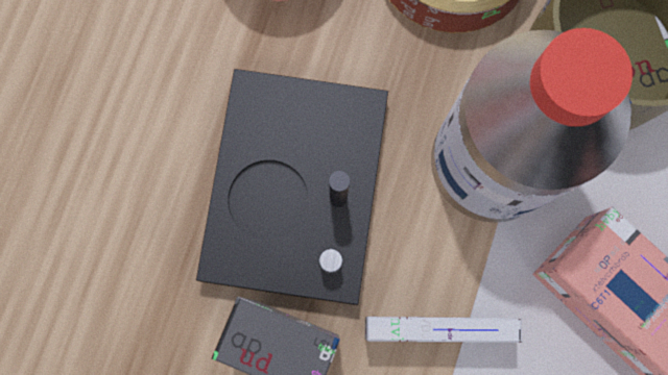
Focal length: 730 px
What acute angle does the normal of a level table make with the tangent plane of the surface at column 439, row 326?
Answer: approximately 90°
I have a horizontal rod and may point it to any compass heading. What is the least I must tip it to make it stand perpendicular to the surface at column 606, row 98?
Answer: approximately 90°
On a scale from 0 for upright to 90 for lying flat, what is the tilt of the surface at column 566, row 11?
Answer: approximately 90°
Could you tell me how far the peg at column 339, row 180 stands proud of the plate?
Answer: approximately 48 mm
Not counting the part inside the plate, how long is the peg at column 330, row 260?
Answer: approximately 19 mm
